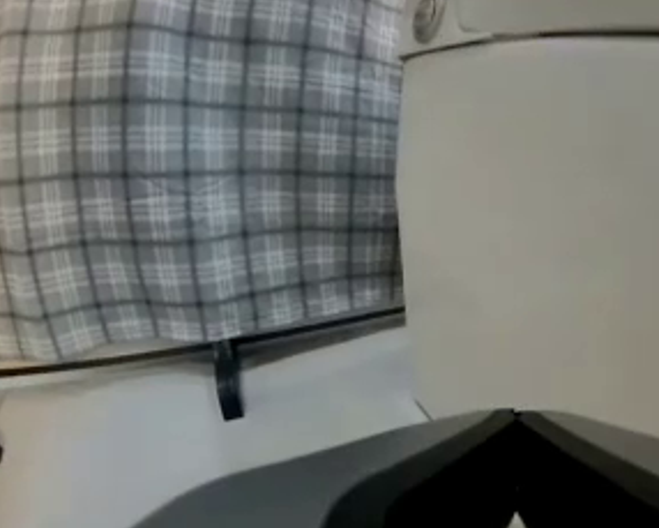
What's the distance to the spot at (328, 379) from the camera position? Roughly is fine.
about 50 centimetres
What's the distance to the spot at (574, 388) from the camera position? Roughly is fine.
about 20 centimetres
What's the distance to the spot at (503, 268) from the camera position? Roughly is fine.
about 25 centimetres
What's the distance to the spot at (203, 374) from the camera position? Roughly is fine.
about 51 centimetres
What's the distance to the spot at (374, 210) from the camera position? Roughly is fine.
about 51 centimetres
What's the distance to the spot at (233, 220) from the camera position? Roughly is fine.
about 48 centimetres
